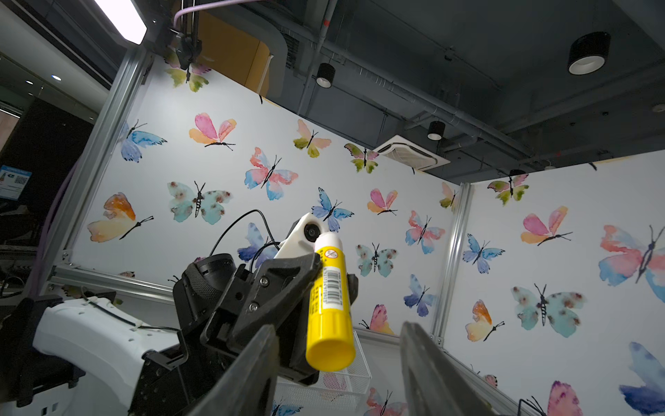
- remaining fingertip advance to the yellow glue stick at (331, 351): 1.1 cm.
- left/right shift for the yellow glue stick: Left: 0.2 cm.
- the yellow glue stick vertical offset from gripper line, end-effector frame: Down: 2.3 cm.
